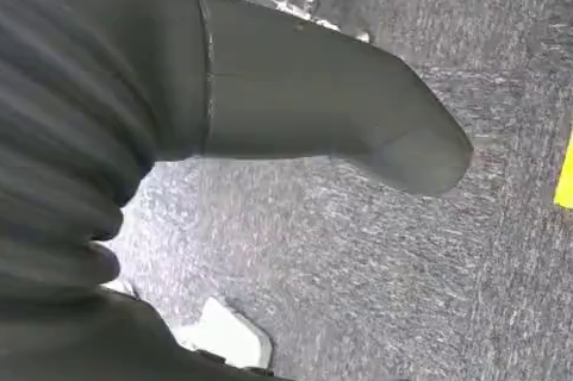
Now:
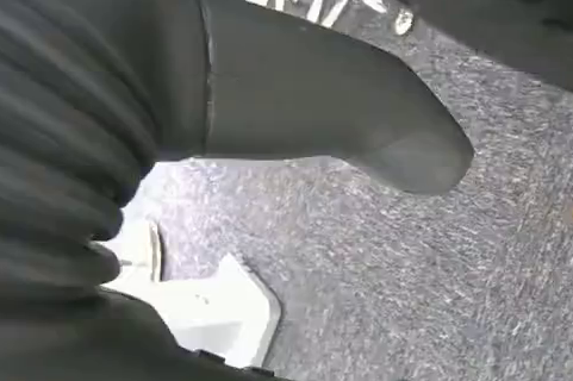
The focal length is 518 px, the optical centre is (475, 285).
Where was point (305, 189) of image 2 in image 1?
[282, 221]
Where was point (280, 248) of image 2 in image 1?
[263, 283]
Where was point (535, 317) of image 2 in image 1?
[529, 303]
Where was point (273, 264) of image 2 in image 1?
[258, 301]
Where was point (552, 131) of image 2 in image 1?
[520, 124]
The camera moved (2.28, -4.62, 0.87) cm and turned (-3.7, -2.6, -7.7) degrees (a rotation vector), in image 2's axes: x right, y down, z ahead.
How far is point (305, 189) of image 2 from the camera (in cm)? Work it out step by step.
Match in image 1: (282, 221)
Lens distortion: small
Corrected for the turn = (282, 221) rotated by (3.7, 2.6, 7.7) degrees = (319, 164)
Disparity in y = 164 - 189 = -25 px
Pixels from centre = 164 - 285 = -121 px
Depth = (focal length * move down - pixels from centre * move ahead) / disparity = (518 * (-4.62) - (-121) * 0.87) / (-25) = (-2393.16 - (-105.27)) / (-25) = -2287.89 / (-25) = 91.5 cm
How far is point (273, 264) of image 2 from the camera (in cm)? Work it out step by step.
Match in image 1: (258, 301)
Lens distortion: small
Corrected for the turn = (258, 301) rotated by (3.7, 2.6, 7.7) degrees = (287, 240)
Disparity in y = 240 - 264 = -24 px
Pixels from centre = 240 - 285 = -45 px
Depth = (focal length * move down - pixels from centre * move ahead) / disparity = (518 * (-4.62) - (-45) * 0.87) / (-24) = (-2393.16 - (-39.15)) / (-24) = -2354.01 / (-24) = 98.1 cm
